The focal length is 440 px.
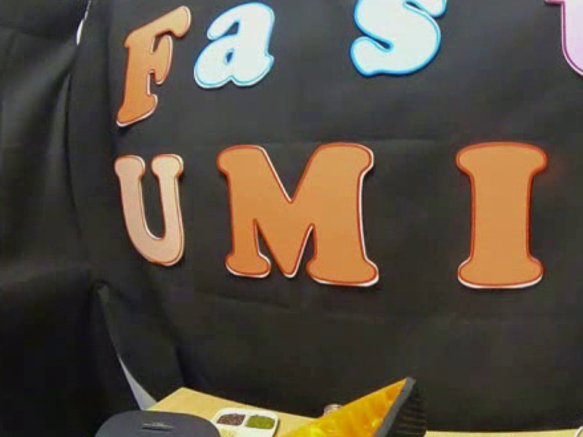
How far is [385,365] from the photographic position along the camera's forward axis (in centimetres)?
83.8

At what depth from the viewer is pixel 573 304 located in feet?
2.104

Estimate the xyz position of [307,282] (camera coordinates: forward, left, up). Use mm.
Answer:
(890, -28, -147)

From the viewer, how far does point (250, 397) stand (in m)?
1.047

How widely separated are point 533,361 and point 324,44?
841mm

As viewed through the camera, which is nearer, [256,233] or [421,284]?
[421,284]

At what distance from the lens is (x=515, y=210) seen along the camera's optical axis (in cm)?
67.1

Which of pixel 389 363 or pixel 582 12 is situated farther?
pixel 389 363

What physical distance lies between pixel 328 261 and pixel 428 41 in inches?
20.46

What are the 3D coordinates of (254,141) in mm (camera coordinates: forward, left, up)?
(909, 89, 178)

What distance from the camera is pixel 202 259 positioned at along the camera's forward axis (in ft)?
3.369

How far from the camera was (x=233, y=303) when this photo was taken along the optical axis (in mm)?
1001

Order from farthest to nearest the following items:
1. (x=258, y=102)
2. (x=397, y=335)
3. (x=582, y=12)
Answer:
(x=258, y=102), (x=397, y=335), (x=582, y=12)

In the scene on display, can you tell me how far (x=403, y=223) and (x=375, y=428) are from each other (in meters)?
0.685

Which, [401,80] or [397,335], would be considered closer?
[401,80]

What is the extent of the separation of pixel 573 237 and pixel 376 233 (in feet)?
1.219

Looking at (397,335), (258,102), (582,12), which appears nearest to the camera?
(582,12)

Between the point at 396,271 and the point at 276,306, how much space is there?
29.9 centimetres

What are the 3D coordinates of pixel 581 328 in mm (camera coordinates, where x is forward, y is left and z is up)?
(639, -520, -255)

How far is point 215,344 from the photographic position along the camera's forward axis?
3.489 feet

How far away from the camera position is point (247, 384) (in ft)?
3.409

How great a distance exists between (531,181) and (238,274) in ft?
2.205

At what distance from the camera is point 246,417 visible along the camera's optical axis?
944 millimetres
